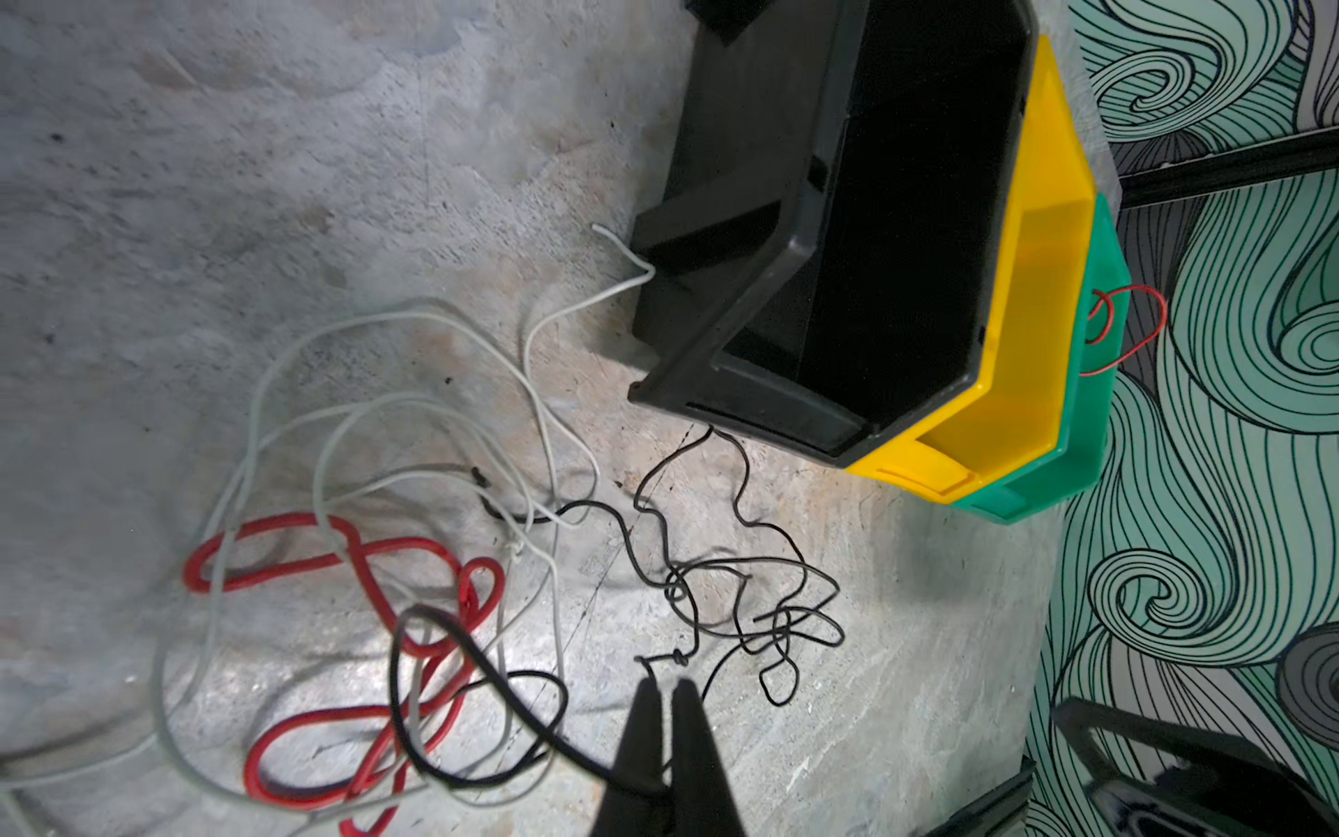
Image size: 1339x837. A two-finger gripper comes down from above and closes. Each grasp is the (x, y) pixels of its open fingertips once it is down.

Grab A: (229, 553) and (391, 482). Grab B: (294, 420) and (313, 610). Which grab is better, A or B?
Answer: B

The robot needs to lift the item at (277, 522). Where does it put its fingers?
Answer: [[292, 568], [298, 469]]

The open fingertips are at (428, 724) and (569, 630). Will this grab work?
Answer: Yes

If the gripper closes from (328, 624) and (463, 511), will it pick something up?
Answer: No

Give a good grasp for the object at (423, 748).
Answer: [[482, 753], [573, 677]]

